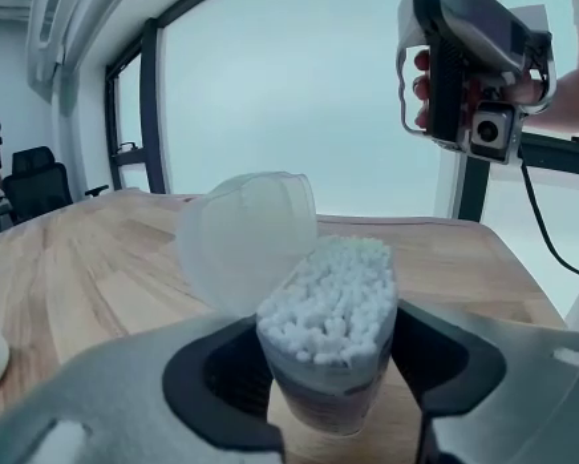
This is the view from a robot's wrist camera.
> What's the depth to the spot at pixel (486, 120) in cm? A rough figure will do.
9 centimeters.
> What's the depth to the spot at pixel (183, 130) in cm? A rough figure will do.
104 centimeters.
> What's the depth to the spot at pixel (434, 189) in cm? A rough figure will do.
56 centimeters.
